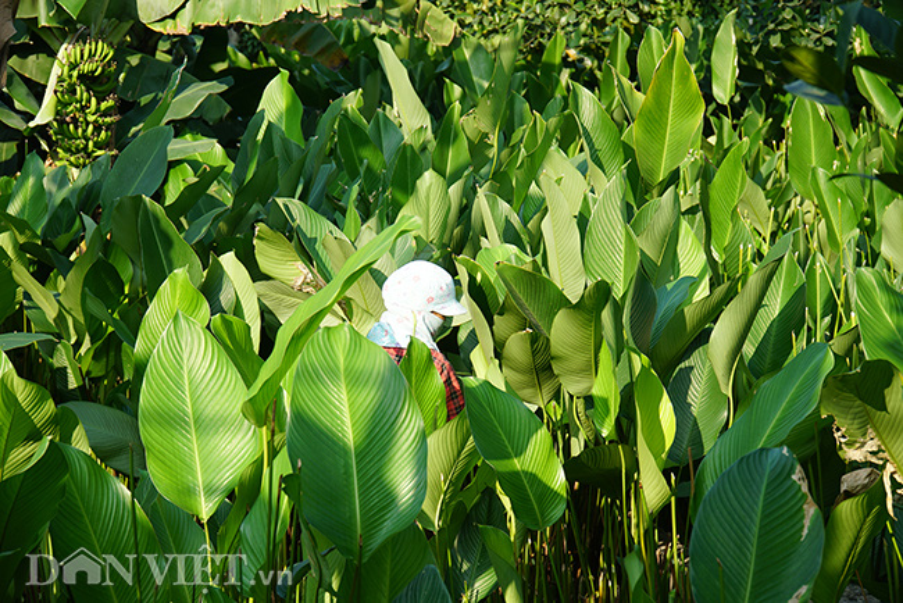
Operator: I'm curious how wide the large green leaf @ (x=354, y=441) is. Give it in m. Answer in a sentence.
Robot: The large green leaf @ (x=354, y=441) is roughly 0.292m across.
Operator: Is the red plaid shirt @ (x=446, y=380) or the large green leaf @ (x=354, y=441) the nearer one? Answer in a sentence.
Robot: In this photo, of the red plaid shirt @ (x=446, y=380) and the large green leaf @ (x=354, y=441), the one closer to the camera is the large green leaf.
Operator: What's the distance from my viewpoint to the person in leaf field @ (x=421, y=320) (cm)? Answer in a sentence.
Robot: The person in leaf field @ (x=421, y=320) has a depth from the camera of 400.8cm.
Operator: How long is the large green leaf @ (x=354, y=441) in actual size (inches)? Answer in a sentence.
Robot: The length of the large green leaf @ (x=354, y=441) is about 22.9in.
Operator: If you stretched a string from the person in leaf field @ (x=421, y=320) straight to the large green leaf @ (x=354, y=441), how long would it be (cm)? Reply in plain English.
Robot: Straight-line distance, the person in leaf field @ (x=421, y=320) to the large green leaf @ (x=354, y=441): 117.4cm.
